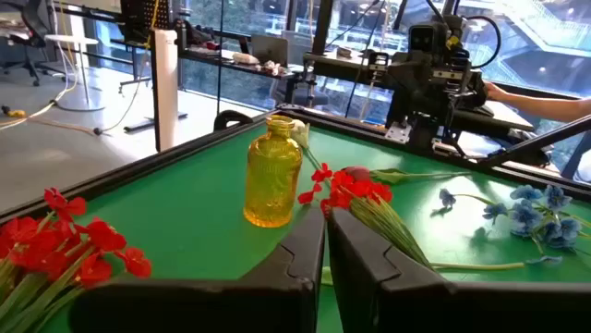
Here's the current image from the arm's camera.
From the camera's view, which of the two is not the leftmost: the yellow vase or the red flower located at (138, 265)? the yellow vase
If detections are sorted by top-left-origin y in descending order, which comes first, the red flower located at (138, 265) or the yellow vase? the red flower
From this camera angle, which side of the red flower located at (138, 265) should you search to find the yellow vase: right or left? right
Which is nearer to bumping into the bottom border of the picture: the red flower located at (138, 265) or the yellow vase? the red flower
